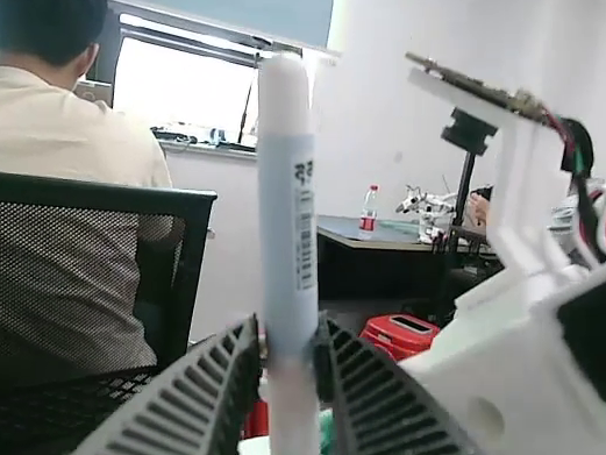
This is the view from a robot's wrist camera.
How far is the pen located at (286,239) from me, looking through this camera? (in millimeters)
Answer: 119mm
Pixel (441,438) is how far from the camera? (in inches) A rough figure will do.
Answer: 4in
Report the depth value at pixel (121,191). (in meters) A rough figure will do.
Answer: 0.67m
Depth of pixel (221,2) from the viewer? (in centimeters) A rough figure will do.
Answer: 201cm
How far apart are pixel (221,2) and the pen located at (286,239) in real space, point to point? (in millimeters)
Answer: 2096mm
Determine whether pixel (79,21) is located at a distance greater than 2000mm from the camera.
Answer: nope
